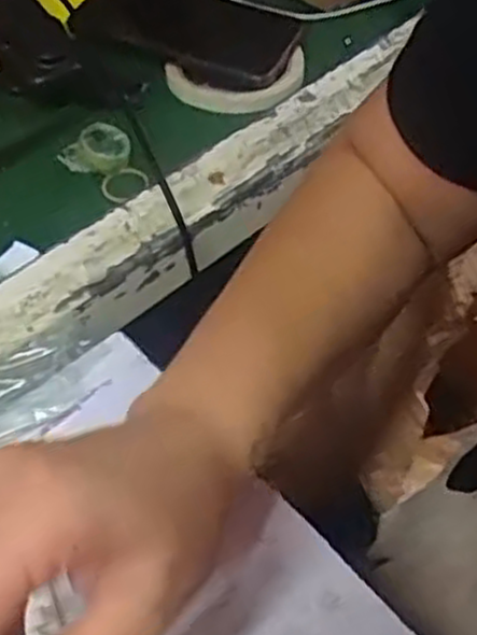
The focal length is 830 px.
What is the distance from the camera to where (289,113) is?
548mm

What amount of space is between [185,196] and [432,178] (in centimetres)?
17.7

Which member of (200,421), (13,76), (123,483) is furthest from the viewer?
(13,76)

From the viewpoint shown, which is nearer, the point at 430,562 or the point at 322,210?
the point at 322,210

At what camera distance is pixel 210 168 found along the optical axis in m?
0.521

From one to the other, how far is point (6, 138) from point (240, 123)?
0.165 metres

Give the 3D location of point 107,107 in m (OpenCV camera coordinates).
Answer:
(-0.093, -0.150, 0.577)

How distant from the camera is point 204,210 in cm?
50.0

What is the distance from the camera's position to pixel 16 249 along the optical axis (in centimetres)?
49.5

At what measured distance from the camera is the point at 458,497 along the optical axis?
0.485 m

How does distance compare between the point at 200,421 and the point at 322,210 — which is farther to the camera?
the point at 322,210

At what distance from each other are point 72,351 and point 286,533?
153mm

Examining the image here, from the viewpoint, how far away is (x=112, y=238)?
1.599 ft

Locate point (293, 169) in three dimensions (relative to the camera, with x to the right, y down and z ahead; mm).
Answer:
(35, -96, 530)

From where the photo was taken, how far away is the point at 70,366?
0.444m

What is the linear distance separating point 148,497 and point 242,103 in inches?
14.76

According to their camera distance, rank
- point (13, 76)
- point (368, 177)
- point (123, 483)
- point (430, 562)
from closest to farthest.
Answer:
point (123, 483) < point (368, 177) < point (430, 562) < point (13, 76)

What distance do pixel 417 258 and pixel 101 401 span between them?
17.8 centimetres

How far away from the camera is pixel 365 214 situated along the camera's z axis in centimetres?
38.9

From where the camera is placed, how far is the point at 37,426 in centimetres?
42.7

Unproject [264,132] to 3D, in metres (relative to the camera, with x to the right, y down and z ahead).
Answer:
(0.017, -0.122, 0.539)

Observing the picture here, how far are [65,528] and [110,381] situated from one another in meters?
0.211

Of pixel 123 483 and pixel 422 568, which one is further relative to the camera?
pixel 422 568
